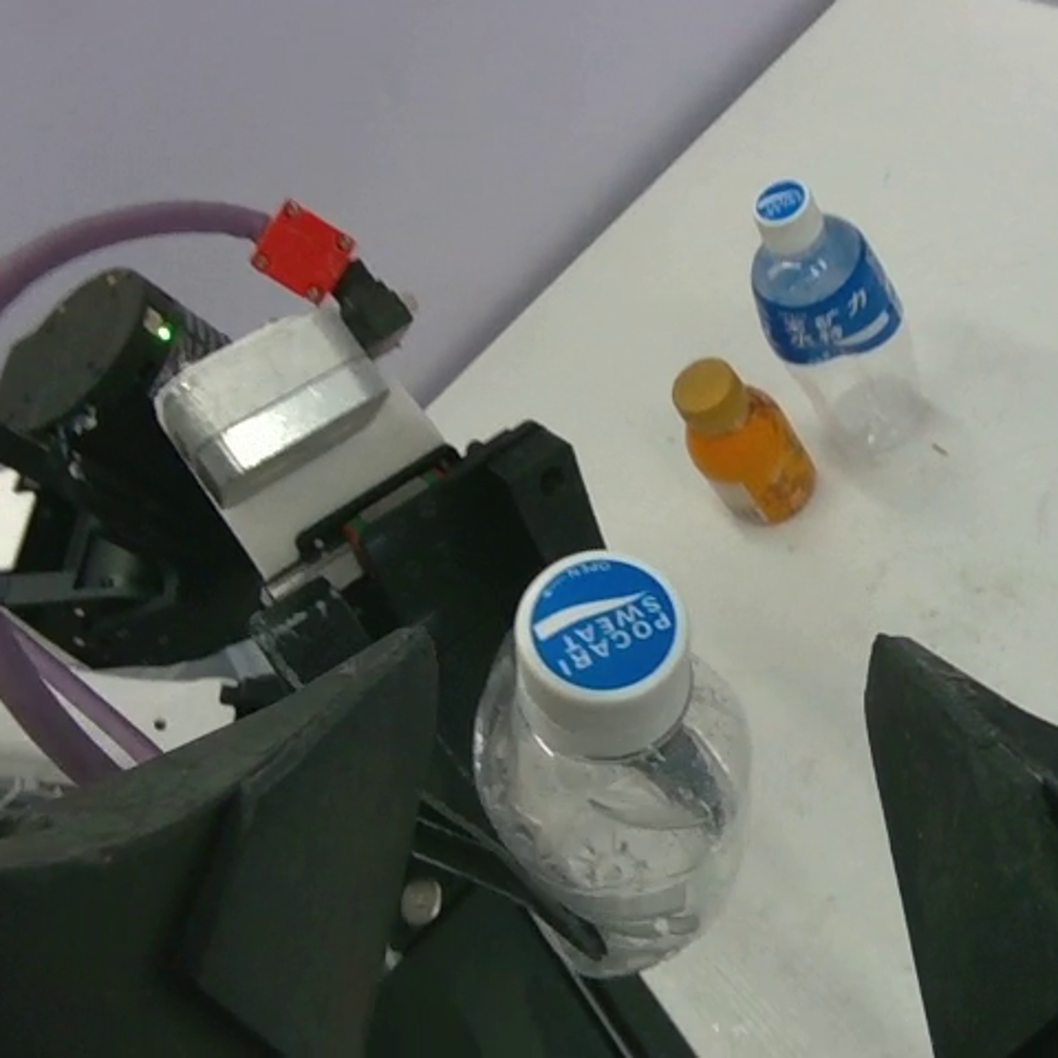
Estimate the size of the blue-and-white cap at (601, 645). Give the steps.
True span ≈ 3.6 cm
Endpoints: (593, 551), (611, 757)
Apparent span = √((611 - 593)² + (757 - 551)²) = 207 px
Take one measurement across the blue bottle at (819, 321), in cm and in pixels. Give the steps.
True span ≈ 7.0 cm
Endpoints: (772, 345), (891, 286)
Apparent span = √((891 - 772)² + (345 - 286)²) = 133 px
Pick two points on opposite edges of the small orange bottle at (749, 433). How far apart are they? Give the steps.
True span ≈ 6.1 cm
Endpoints: (701, 473), (779, 409)
Apparent span = √((779 - 701)² + (473 - 409)²) = 101 px
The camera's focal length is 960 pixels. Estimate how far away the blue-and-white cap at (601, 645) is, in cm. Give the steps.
Depth = focal length × true span / apparent span = 960 × 3.6 / 207 = 16.7 cm
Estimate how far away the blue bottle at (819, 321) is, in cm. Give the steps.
Depth = focal length × true span / apparent span = 960 × 7.0 / 133 = 50.5 cm
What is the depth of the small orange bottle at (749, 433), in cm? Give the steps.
Depth = focal length × true span / apparent span = 960 × 6.1 / 101 = 58.0 cm
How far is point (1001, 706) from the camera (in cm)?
11.1
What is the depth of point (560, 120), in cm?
78.3
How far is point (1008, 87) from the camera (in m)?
0.727
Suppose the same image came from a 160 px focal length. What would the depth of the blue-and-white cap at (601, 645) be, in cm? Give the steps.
Depth = focal length × true span / apparent span = 160 × 3.6 / 207 = 2.8 cm
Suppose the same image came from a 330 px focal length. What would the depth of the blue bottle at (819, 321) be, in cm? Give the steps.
Depth = focal length × true span / apparent span = 330 × 7.0 / 133 = 17.4 cm
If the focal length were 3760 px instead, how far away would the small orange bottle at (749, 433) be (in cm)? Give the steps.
Depth = focal length × true span / apparent span = 3760 × 6.1 / 101 = 227.1 cm
